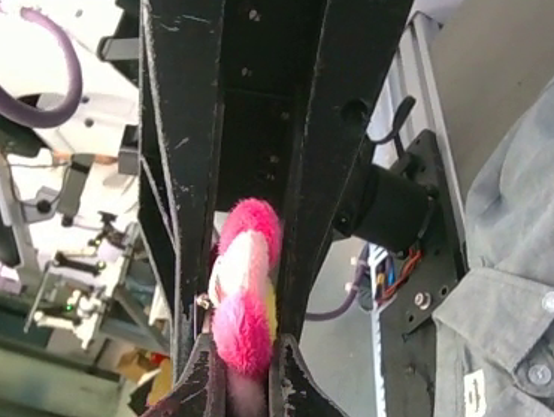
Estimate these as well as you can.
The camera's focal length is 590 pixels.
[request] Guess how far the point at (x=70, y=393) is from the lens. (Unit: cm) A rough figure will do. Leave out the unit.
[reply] 449
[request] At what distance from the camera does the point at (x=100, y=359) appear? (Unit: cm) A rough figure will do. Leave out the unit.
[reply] 446
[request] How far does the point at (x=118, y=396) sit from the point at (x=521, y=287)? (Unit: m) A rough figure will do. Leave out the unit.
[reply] 4.68
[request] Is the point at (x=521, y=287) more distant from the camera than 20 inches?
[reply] No.
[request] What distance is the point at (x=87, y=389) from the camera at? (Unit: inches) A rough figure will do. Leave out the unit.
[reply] 177
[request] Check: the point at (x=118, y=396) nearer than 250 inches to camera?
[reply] Yes.
